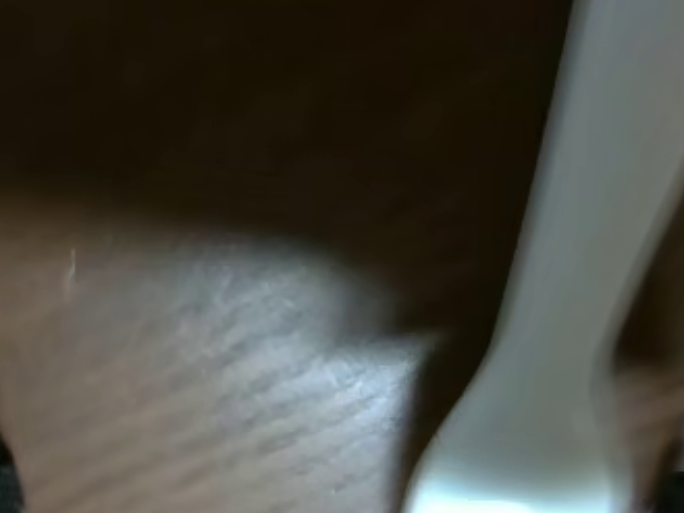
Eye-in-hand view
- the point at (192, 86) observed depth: 70 mm
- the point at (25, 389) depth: 89 mm
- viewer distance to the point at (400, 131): 72 mm
